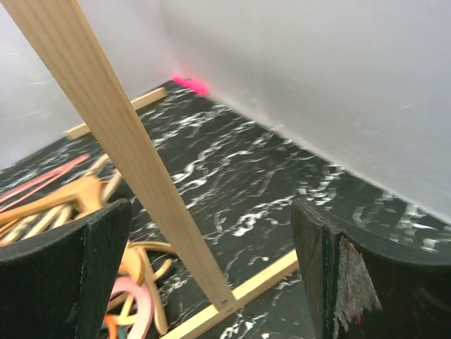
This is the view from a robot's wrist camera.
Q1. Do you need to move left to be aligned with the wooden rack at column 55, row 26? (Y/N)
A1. Y

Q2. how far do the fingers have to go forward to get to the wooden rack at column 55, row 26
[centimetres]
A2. The wooden rack at column 55, row 26: 3.1 cm.

